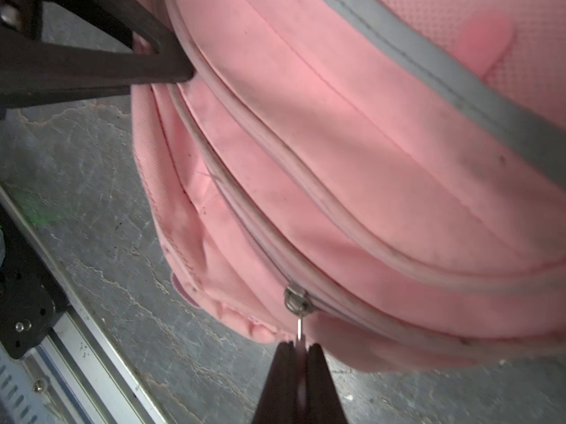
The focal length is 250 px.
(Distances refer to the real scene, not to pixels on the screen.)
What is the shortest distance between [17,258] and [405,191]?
13.34 inches

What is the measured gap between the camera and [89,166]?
0.245 meters

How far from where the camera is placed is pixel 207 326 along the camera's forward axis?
21.1 cm

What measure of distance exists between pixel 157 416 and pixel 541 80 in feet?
1.007

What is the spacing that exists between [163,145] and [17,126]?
0.249 metres

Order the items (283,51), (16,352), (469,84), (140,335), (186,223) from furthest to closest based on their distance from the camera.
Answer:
(16,352) > (140,335) > (186,223) > (283,51) > (469,84)

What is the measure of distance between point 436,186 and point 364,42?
0.052 m

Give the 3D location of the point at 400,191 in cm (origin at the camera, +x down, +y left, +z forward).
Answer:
(-0.6, -3.9, 8.2)

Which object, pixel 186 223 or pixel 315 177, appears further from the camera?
pixel 186 223

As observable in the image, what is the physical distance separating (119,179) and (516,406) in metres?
0.337

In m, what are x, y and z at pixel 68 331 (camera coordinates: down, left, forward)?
(0.102, 0.195, 0.248)

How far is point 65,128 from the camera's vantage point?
0.830 feet

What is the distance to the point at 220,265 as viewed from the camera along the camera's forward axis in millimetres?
125

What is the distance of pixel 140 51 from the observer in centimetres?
12.4

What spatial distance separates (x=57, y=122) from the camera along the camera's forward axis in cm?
25.6

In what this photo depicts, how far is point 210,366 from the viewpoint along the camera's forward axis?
8.26 inches

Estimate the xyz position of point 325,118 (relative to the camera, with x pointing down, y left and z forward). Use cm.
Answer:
(-3.2, -1.6, 9.2)

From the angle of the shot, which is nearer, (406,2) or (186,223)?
(406,2)

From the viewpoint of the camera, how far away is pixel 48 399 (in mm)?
250

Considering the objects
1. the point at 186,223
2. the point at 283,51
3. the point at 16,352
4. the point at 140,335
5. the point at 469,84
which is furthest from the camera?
the point at 16,352

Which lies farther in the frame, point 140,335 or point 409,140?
point 140,335

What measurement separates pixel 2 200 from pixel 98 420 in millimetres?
220

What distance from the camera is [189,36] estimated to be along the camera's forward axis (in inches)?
4.71
